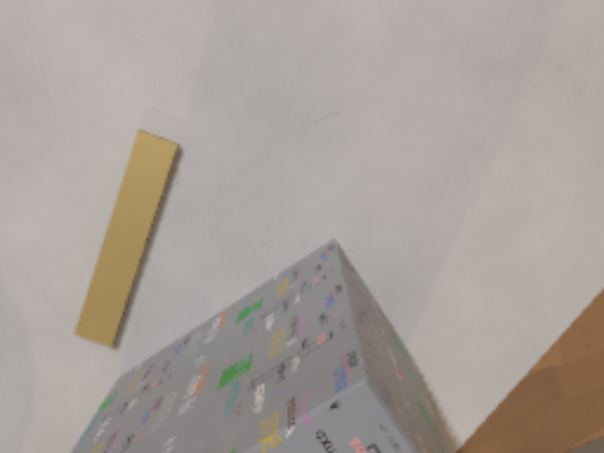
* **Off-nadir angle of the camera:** 9°
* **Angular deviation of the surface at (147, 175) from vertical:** 90°
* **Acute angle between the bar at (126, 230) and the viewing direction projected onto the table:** 21°
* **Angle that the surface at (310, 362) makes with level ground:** 90°
